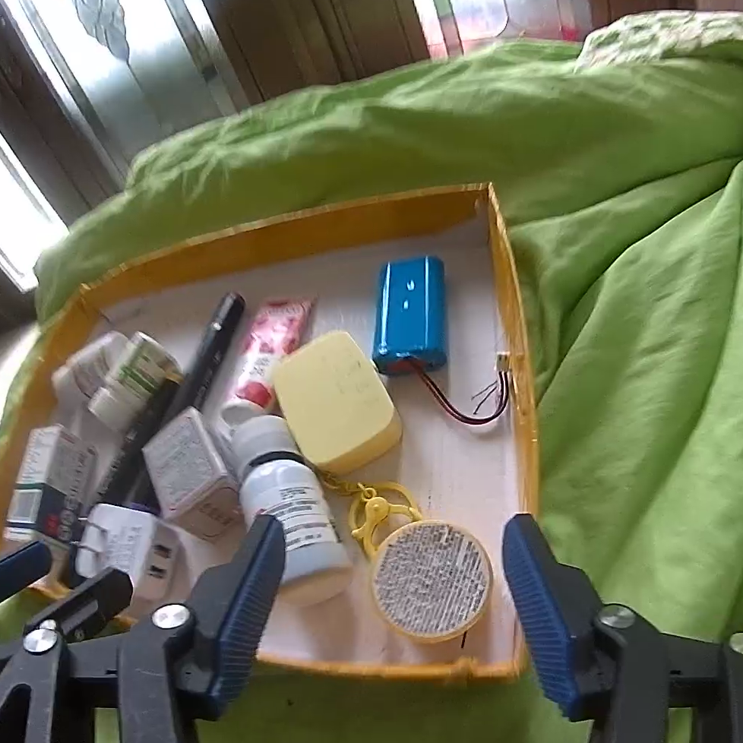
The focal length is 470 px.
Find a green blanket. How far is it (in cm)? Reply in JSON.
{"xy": [726, 387], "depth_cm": 14.9}
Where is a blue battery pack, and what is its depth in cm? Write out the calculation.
Position in the image: (409, 317)
Edges: (375, 315), (446, 315)
Size in pixels = 446 - 375 = 71 px
True size ≈ 3.4 cm
Depth = focal length × true size / size in pixels = 470 × 3.4 / 71 = 22.5 cm
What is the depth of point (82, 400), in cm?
26.1
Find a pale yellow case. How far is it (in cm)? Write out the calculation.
Position in the image: (339, 411)
Edges: (289, 429), (383, 380)
Size in pixels = √((383 - 289)² + (429 - 380)²) = 106 px
True size ≈ 4.6 cm
Depth = focal length × true size / size in pixels = 470 × 4.6 / 106 = 20.4 cm
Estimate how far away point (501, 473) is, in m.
0.183
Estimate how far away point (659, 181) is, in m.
0.216
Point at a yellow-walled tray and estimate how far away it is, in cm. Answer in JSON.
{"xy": [518, 320], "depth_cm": 17.3}
